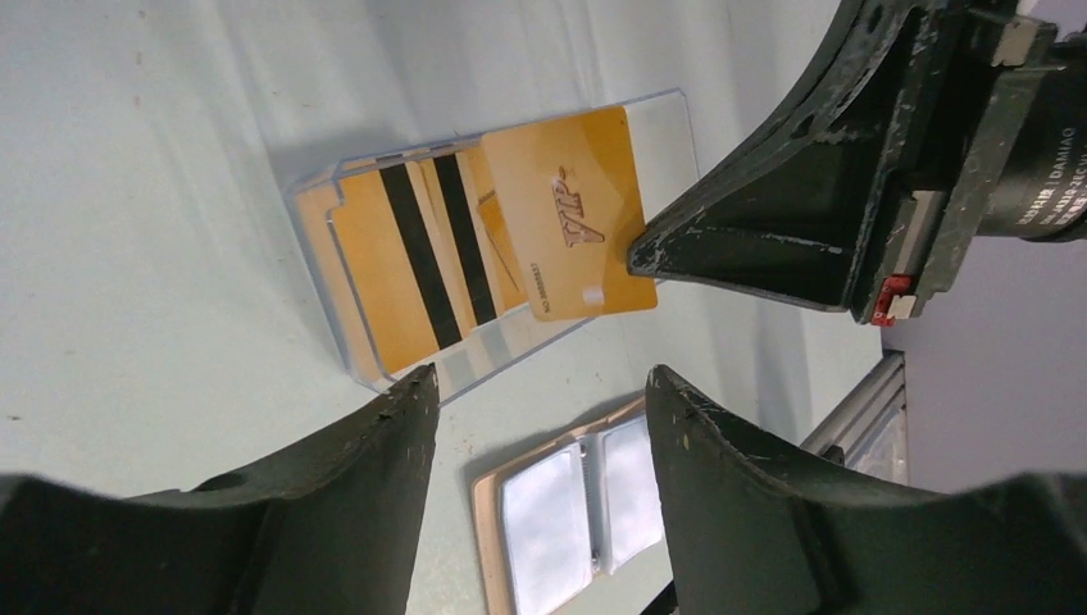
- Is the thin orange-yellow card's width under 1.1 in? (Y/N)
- N
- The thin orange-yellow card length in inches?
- 3.1 in
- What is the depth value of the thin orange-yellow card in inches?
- 8.0 in
